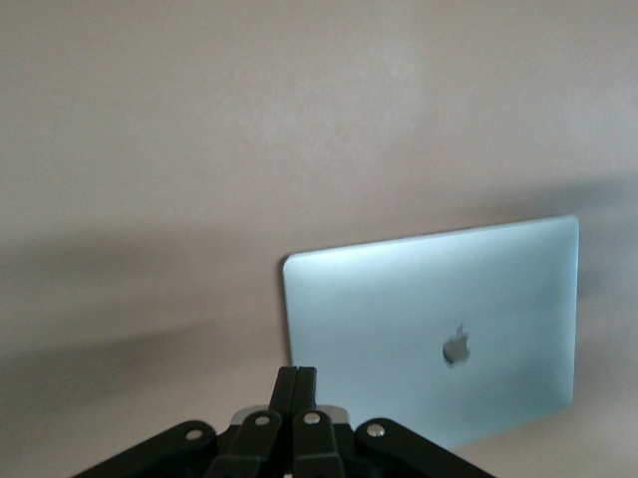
hey which is further back, the spot at [19, 373] or the spot at [347, 405]
spot at [347, 405]
Let me know whether the spot at [347, 300] is farther from the camera than 10 cm. Write 1 for yes and 0 for no.
1
Check whether the distance from the camera to the spot at [70, 82] is below 10 cm. Write 1 for yes and 0 for no.
0
Looking at this photo, what's the depth of the spot at [471, 115] in centimetres? Just the number.
34.0
Identify whichever of the spot at [82, 134] and the spot at [374, 228] lies farther from the camera.
spot at [374, 228]
